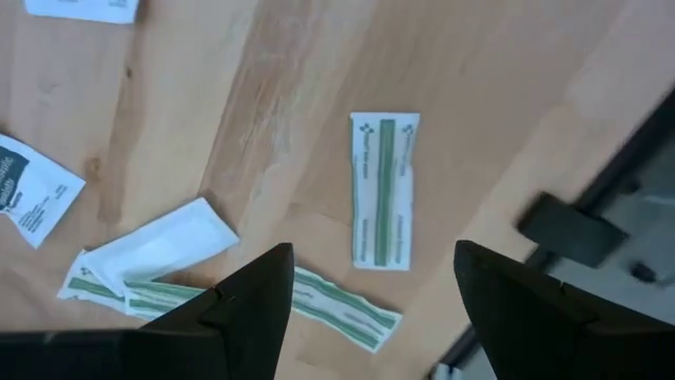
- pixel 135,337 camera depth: 3.8cm
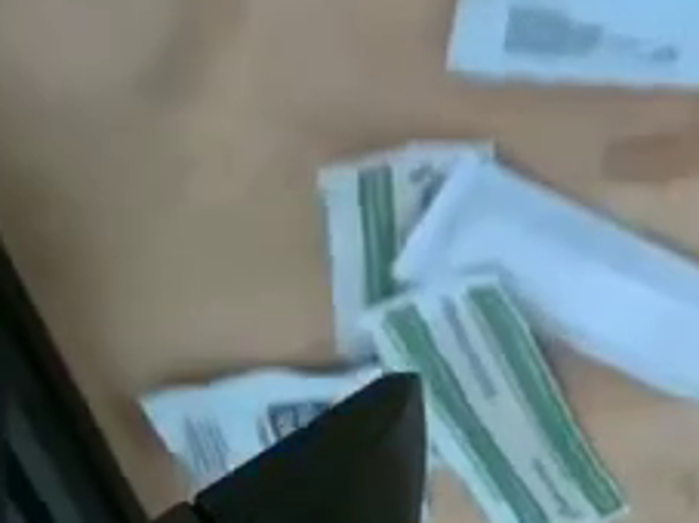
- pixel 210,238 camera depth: 21.6cm
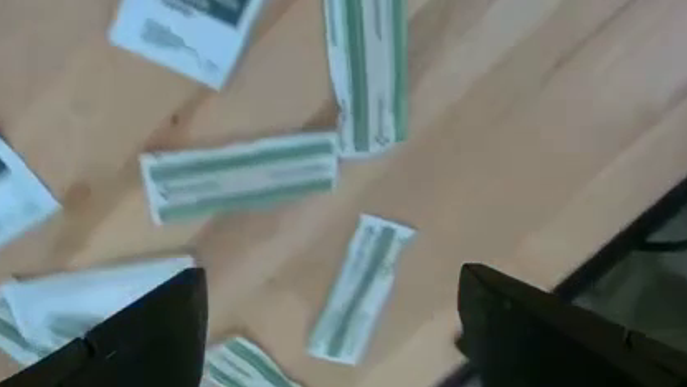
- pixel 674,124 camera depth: 30.5cm
